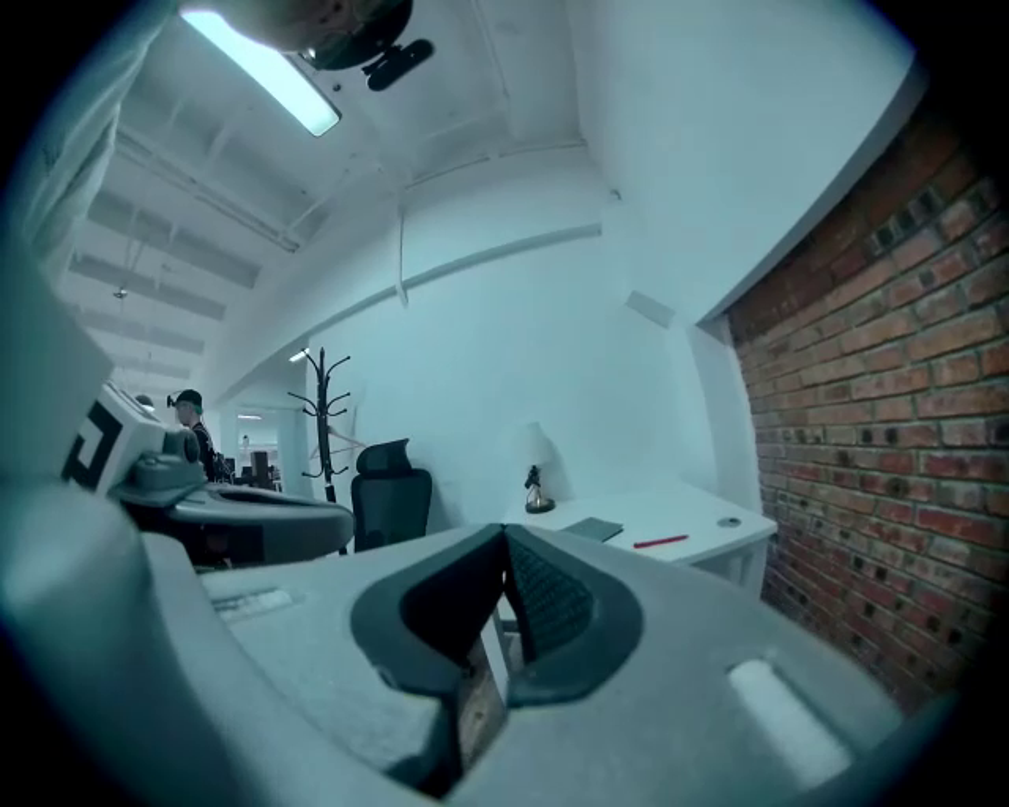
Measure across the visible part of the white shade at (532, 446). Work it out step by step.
Actual size ≈ 18.8 cm
Opposite edges: (522, 426), (542, 465)
Size in pixels = √((542 - 522)² + (465 - 426)²) = 44 px
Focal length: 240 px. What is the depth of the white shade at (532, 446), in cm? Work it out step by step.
Depth = focal length · actual size / size in pixels = 240 · 18.8 / 44 = 102.5 cm
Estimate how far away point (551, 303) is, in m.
1.228
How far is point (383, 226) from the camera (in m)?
1.634
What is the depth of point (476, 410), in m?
1.251
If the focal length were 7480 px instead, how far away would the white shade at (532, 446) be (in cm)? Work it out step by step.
Depth = focal length · actual size / size in pixels = 7480 · 18.8 / 44 = 3196.0 cm
